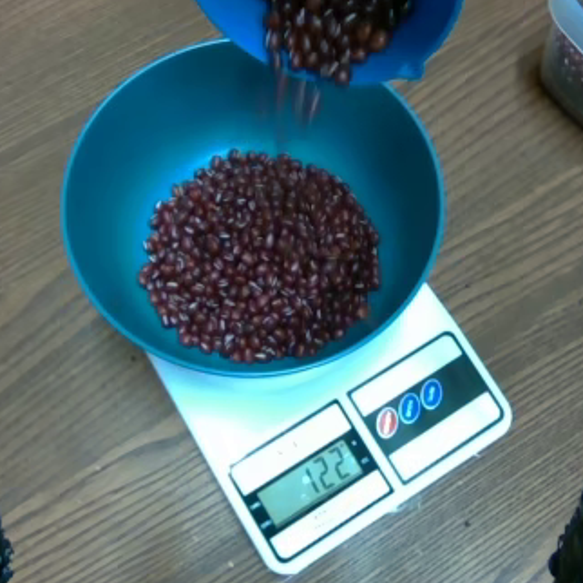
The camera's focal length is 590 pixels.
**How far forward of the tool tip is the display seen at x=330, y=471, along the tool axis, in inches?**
Approx. 6.7 in.

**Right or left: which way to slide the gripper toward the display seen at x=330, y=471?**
Right.

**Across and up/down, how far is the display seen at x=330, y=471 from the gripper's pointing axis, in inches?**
0.8 in right; 5.2 in down.

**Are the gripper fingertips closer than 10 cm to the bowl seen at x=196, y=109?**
No.

